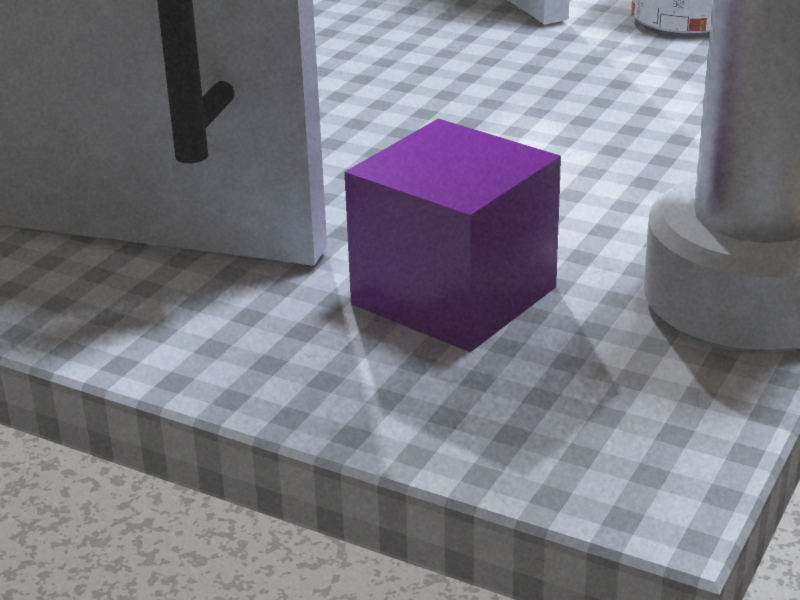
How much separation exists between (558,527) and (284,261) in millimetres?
169

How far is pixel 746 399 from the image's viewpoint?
45.8 centimetres

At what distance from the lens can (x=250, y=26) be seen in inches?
19.17

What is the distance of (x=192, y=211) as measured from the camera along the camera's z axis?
532mm

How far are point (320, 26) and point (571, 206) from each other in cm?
22.2

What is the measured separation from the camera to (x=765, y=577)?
51.62 inches

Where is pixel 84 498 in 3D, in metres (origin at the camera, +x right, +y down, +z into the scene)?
(-0.305, 0.192, 1.429)

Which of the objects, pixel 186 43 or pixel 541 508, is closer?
pixel 541 508

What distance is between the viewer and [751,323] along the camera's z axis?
0.469m

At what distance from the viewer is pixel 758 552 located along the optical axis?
42.8 cm

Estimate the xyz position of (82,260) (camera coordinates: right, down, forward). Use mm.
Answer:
(-116, -14, 542)

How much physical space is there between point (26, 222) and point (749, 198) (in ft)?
0.877

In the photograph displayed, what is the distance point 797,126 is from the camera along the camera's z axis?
0.449 meters

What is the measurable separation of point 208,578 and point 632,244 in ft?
2.855

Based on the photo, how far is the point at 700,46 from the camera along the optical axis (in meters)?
0.702

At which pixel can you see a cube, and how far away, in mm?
[453,231], 465 mm

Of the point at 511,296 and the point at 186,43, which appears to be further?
the point at 511,296

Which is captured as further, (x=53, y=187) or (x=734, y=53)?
(x=53, y=187)
